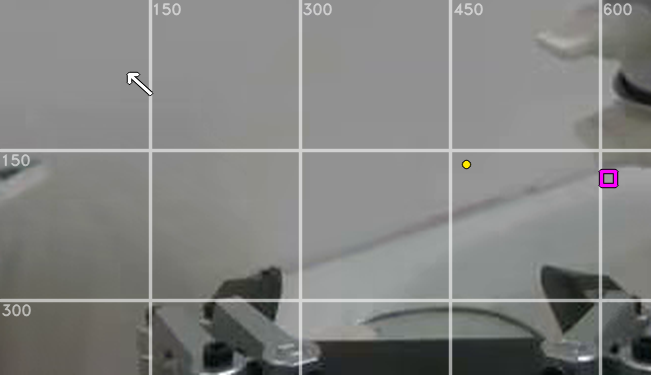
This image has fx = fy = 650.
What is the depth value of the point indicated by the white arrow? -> 0.72 meters
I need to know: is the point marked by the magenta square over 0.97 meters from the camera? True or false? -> false
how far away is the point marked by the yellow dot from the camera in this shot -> 0.69 meters
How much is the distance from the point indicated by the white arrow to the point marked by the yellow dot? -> 0.38 meters
